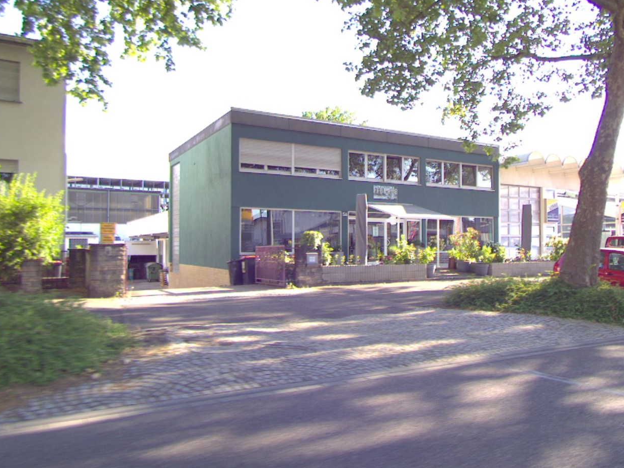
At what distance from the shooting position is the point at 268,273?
1706cm

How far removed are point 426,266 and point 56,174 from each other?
13.7 meters

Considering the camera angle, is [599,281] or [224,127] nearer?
[599,281]

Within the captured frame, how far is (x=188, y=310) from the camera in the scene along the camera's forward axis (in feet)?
33.7

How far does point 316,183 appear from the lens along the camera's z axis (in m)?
22.2

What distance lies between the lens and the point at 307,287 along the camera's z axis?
14.7 meters

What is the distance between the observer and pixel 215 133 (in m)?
21.7

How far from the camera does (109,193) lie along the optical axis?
6082cm

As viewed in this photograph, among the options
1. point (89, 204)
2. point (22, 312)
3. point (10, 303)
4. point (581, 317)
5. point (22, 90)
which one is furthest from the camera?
point (89, 204)

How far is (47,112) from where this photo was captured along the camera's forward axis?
17.3m

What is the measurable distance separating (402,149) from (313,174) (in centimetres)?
538

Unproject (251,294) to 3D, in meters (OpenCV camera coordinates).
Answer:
(-1.60, 1.53, 13.31)

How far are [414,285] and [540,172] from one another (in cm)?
1852

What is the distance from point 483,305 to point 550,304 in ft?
4.54

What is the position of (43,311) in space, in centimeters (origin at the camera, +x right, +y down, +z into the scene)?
(-336, 93, 634)

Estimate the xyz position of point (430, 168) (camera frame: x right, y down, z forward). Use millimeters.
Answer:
(7629, -4007, 31832)

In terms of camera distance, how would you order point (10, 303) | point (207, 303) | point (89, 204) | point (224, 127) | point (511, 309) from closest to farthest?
point (10, 303), point (511, 309), point (207, 303), point (224, 127), point (89, 204)

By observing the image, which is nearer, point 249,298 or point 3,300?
point 3,300

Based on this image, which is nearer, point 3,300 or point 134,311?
point 3,300

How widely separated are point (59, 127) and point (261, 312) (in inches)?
466

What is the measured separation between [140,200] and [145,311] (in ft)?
184

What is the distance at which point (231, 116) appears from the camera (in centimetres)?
2034

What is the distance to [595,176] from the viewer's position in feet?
36.9
